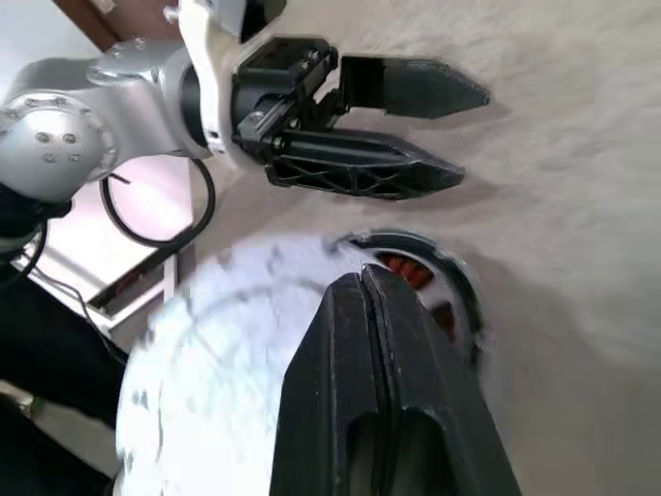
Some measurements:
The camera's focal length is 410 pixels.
Distance from the spot at pixel x=521, y=206 to the spoked rotor at x=412, y=271? Report lengths in cm. Round it. Answer in JSON. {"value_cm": 6}
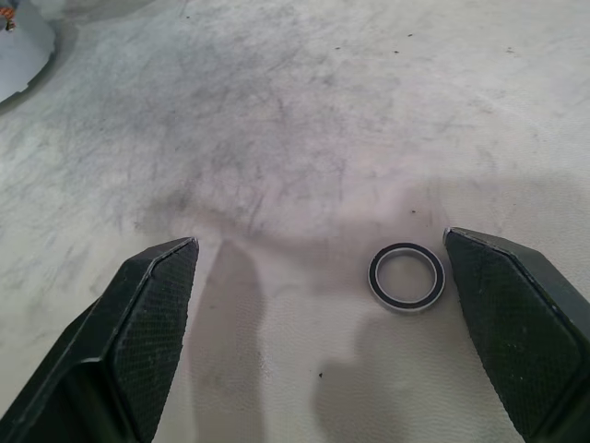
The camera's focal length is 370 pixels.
Distance from the spot at pixel x=515, y=169 to the spot at pixel x=409, y=171? Report lengths in cm. Round it. Answer in JSON. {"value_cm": 3}
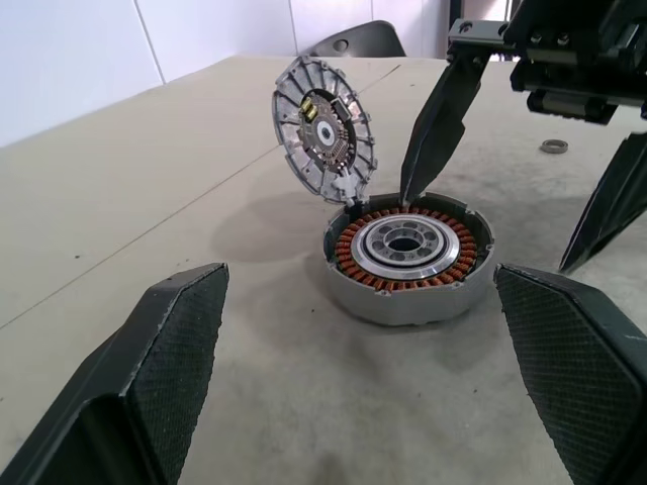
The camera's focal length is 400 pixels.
Distance from the grey motor housing at x=393, y=303 to the spoked rotor at x=353, y=243? Report lengths in cm. Round it. Answer in JSON. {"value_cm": 5}
